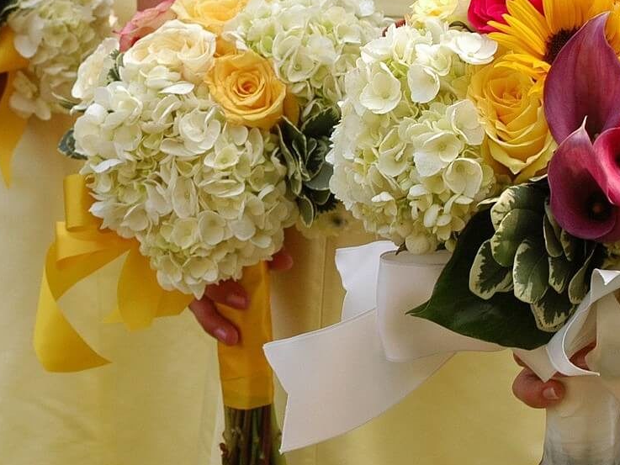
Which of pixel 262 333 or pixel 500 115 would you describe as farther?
pixel 262 333

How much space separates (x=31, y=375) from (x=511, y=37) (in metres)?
1.87

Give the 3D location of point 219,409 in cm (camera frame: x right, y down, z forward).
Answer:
(-14, 28, 276)

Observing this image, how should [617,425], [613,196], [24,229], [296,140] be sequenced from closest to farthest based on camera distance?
1. [613,196]
2. [617,425]
3. [296,140]
4. [24,229]

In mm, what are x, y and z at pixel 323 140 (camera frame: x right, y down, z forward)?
(18, -125, 2351)

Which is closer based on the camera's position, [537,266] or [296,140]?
[537,266]

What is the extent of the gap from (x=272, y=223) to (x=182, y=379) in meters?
1.25

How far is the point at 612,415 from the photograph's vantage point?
1938mm

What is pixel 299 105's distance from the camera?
236cm

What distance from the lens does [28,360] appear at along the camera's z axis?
3416 millimetres

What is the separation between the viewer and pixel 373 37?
95.0 inches

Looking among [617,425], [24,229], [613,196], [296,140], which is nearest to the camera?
[613,196]

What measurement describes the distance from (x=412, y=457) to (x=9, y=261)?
3.81 feet

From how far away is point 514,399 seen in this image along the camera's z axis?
2.63 m

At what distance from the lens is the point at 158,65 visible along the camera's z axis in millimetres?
2325

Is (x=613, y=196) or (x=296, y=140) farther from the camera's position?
(x=296, y=140)

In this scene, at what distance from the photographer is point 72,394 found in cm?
346

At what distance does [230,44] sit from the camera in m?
2.38

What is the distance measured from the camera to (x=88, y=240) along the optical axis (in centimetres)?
257

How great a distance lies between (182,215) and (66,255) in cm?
33

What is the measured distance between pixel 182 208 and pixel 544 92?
0.71 metres

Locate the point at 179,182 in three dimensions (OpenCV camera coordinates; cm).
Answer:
(-18, -7, 231)

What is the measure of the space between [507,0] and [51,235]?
1.74 m
